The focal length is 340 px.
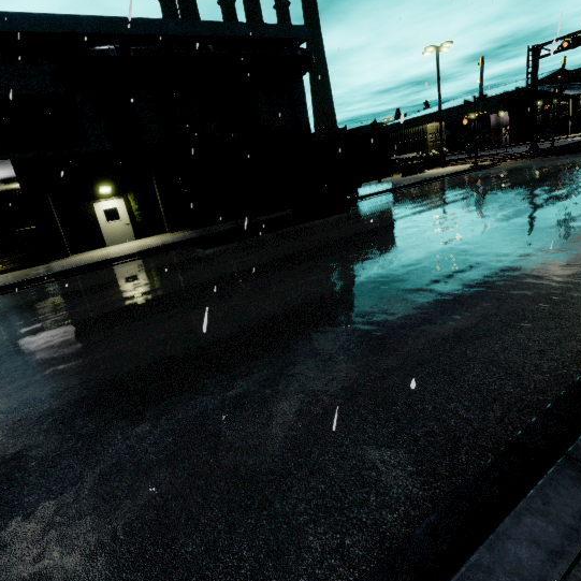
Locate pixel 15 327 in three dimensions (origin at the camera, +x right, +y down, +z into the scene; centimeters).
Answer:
(-684, 89, 851)

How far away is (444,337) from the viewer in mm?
4734

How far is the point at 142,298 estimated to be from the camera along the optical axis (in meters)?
9.01

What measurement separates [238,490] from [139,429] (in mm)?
1631

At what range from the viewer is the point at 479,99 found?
2490 centimetres

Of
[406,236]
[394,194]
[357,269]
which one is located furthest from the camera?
[394,194]

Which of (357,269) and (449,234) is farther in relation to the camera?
(449,234)

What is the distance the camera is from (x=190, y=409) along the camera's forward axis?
4186mm

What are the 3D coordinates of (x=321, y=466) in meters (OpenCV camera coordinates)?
(0.27, 1.53, 3.11)

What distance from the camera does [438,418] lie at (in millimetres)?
3410

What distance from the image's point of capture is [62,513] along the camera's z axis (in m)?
3.10

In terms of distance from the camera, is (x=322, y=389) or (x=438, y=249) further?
(x=438, y=249)

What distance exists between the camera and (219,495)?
9.88ft

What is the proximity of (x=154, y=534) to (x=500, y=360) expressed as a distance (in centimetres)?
389

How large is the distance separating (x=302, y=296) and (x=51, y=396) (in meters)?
4.48

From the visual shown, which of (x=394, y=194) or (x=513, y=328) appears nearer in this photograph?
(x=513, y=328)

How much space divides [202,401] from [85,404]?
1726 millimetres

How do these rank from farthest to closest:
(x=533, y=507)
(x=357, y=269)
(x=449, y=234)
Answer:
(x=449, y=234) → (x=357, y=269) → (x=533, y=507)

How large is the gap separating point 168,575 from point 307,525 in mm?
1015

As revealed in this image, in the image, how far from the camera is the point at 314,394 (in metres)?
4.06

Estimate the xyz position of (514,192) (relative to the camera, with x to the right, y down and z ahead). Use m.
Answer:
(9.35, -4.10, 14.24)

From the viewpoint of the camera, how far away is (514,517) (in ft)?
7.15

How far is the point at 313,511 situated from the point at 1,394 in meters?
5.31
